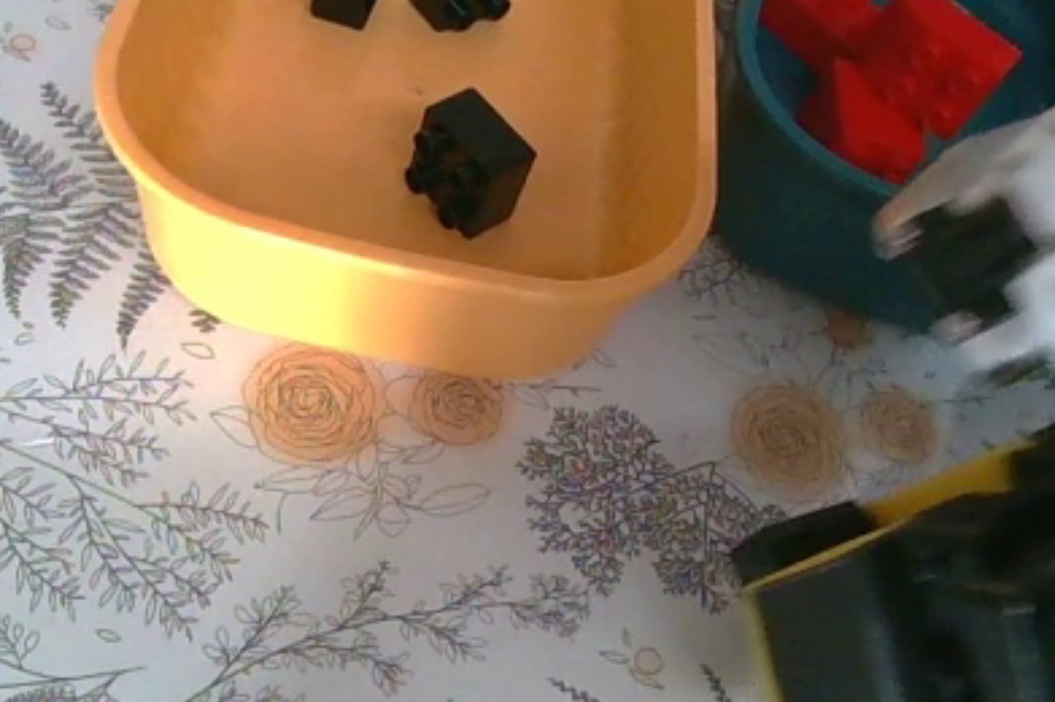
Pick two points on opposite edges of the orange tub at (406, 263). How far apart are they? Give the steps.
True span ≈ 17.0 cm
Edges: (98, 66), (713, 66)
Span in the image = 713 - 98 = 615 px
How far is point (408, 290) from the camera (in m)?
0.26
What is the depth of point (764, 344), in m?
0.35
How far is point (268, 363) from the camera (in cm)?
30.1
